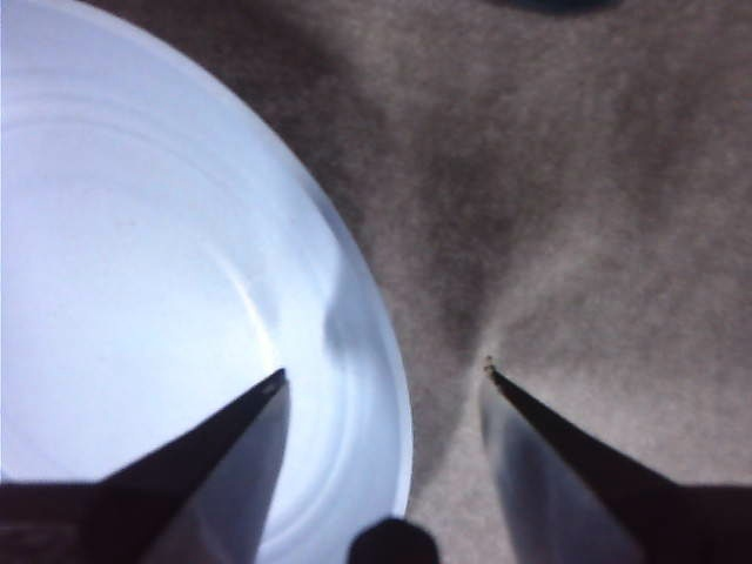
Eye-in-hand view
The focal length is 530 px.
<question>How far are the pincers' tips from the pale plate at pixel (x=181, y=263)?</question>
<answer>72 mm</answer>
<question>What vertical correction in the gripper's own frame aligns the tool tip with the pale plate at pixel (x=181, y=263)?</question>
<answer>up 23 mm</answer>
